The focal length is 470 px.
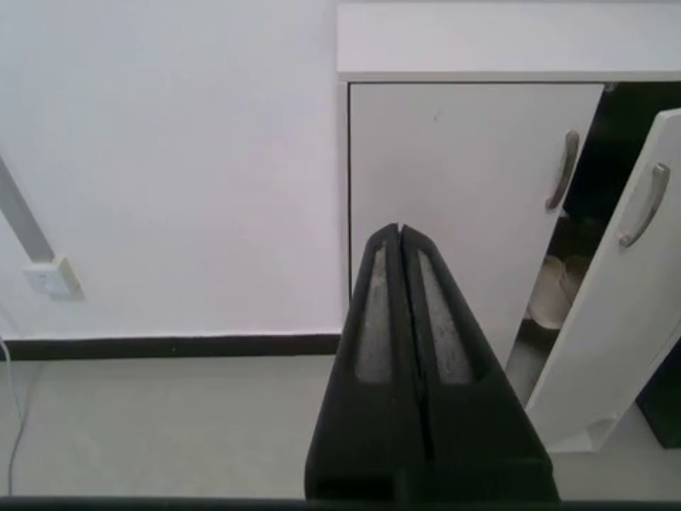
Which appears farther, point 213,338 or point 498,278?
point 213,338

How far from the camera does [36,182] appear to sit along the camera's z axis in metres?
0.766

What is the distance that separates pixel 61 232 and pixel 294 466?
0.588 metres

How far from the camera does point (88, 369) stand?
103.4cm

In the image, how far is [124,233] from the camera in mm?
832

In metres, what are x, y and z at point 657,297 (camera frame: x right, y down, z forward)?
(0.387, 0.051, 0.550)

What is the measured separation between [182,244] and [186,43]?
0.351 m

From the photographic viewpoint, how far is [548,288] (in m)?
0.731

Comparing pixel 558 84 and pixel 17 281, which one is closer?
pixel 558 84

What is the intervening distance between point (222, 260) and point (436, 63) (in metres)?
0.592

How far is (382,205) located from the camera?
18.47 inches

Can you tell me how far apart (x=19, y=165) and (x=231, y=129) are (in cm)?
33.9

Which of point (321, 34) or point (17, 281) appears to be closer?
point (321, 34)

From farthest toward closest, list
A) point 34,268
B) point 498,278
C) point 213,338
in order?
1. point 213,338
2. point 34,268
3. point 498,278

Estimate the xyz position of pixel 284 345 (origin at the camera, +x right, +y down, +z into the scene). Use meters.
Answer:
(-0.120, 0.196, 1.027)

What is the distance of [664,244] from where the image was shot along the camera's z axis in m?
0.477

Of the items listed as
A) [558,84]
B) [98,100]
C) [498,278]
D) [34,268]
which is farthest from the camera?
[34,268]

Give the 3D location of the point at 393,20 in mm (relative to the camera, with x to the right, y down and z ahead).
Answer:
(59, -258, 514)

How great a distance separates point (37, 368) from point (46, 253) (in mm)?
341

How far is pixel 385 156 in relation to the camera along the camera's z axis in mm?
434

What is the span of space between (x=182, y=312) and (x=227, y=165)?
1.215 feet

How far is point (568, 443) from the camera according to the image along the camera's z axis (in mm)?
880

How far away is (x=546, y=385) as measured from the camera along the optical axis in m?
0.603
